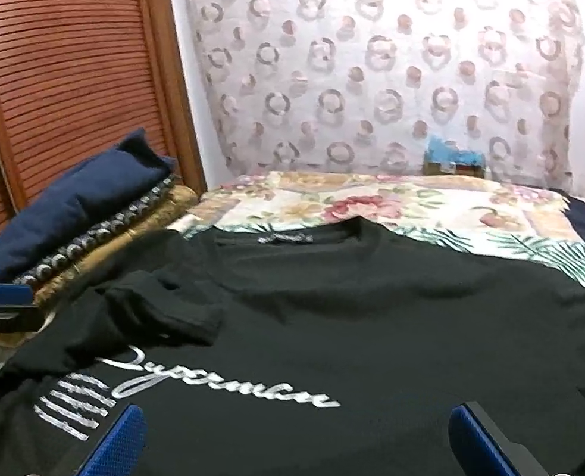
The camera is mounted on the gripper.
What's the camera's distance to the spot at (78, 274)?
382 mm.

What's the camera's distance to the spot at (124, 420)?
94 mm.

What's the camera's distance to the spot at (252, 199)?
1359 mm.

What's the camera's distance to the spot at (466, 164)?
1838 mm.

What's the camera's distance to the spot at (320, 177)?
1556 mm.

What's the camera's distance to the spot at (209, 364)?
259 mm.

